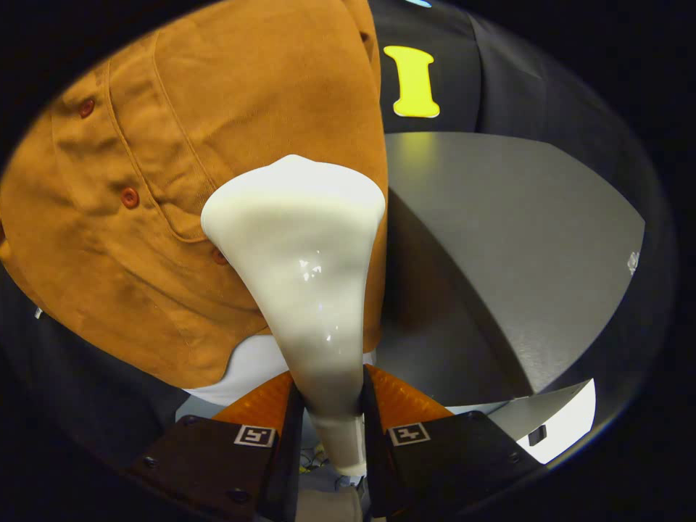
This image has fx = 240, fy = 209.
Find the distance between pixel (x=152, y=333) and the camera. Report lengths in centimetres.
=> 14.0
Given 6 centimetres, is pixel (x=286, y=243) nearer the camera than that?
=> no
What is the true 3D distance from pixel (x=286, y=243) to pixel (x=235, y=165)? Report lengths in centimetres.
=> 5.5
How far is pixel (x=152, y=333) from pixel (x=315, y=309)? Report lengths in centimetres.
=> 15.7
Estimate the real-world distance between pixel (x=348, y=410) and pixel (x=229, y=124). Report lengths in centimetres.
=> 18.2
